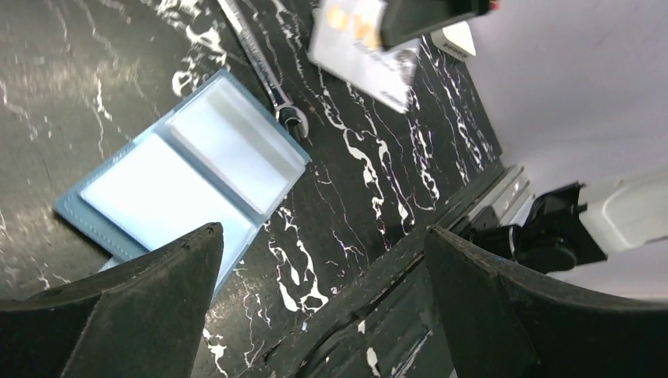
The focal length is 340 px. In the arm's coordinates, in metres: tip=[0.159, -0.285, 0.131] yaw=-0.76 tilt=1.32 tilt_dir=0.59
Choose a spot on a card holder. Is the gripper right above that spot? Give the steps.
Card holder: pixel (209, 168)
Where the gripper would land: (212, 265)
Error right in the picture ≈ -0.017 m
Error up in the picture ≈ 0.061 m
Picture right, in the arm's axes = (cos(yaw), sin(yaw)) = (cos(-0.76), sin(-0.76)) = (0.725, -0.689)
Picture up, in the arm's axes = (-sin(yaw), cos(yaw)) = (0.689, 0.725)
Move = error right * picture right + error up * picture up = -0.017 * (0.725, -0.689) + 0.061 * (0.689, 0.725) = (0.030, 0.056) m
Goal = tip + move = (0.159, -0.285) + (0.030, 0.056) = (0.189, -0.229) m
Distance to move = sqrt(0.030^2 + 0.056^2) = 0.064 m
Lined up (within 0.02 m)? 0.064 >= 0.02, so no
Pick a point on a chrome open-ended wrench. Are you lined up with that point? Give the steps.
Chrome open-ended wrench: pixel (291, 117)
Where the gripper would land: (212, 265)
Error right in the picture ≈ 0.053 m
Error up in the picture ≈ 0.136 m
Picture right, in the arm's axes = (cos(yaw), sin(yaw)) = (cos(-0.76), sin(-0.76)) = (0.725, -0.689)
Picture up, in the arm's axes = (-sin(yaw), cos(yaw)) = (0.689, 0.725)
Move = error right * picture right + error up * picture up = 0.053 * (0.725, -0.689) + 0.136 * (0.689, 0.725) = (0.132, 0.062) m
Goal = tip + move = (0.159, -0.285) + (0.132, 0.062) = (0.291, -0.223) m
Distance to move = sqrt(0.132^2 + 0.062^2) = 0.146 m
Lined up (within 0.02 m)? 0.146 >= 0.02, so no
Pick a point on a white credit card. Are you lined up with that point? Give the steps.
White credit card: pixel (346, 51)
Where the gripper would land: (212, 265)
Error right in the picture ≈ 0.008 m
Error up in the picture ≈ 0.099 m
Picture right, in the arm's axes = (cos(yaw), sin(yaw)) = (cos(-0.76), sin(-0.76)) = (0.725, -0.689)
Picture up, in the arm's axes = (-sin(yaw), cos(yaw)) = (0.689, 0.725)
Move = error right * picture right + error up * picture up = 0.008 * (0.725, -0.689) + 0.099 * (0.689, 0.725) = (0.074, 0.066) m
Goal = tip + move = (0.159, -0.285) + (0.074, 0.066) = (0.233, -0.219) m
Distance to move = sqrt(0.074^2 + 0.066^2) = 0.099 m
Lined up (within 0.02 m)? 0.099 >= 0.02, so no
